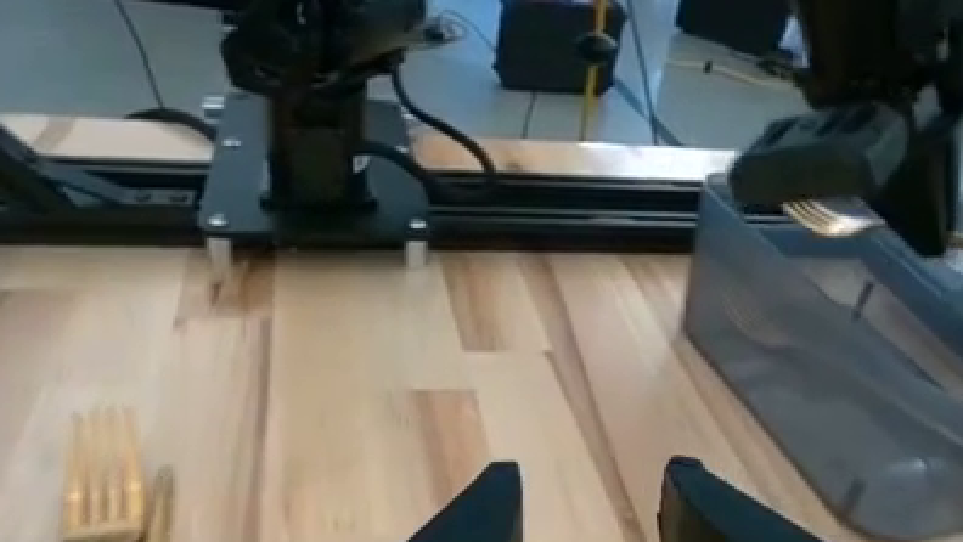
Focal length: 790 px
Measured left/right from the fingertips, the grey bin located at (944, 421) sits 14.5 cm right.
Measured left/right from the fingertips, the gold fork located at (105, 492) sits 16.3 cm left.
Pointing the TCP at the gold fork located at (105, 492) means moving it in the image down.
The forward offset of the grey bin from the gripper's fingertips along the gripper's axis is 17.0 cm.
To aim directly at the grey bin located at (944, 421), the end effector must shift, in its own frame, down.
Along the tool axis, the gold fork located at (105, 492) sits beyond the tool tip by 15.2 cm.
